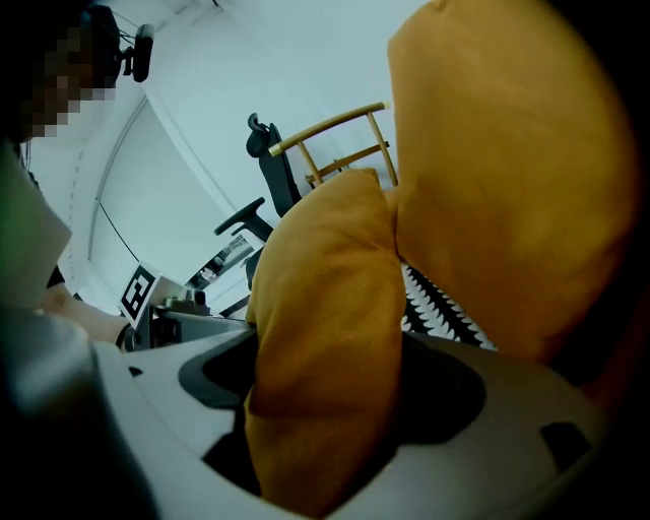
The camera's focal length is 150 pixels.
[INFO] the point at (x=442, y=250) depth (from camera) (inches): 7.9
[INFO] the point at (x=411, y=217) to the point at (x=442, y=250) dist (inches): 3.5
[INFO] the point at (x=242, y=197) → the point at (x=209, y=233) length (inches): 24.2
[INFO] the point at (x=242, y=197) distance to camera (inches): 41.6
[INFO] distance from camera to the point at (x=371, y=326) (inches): 2.5
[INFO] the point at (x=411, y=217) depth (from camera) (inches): 10.2
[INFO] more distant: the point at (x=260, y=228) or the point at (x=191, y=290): point at (x=260, y=228)
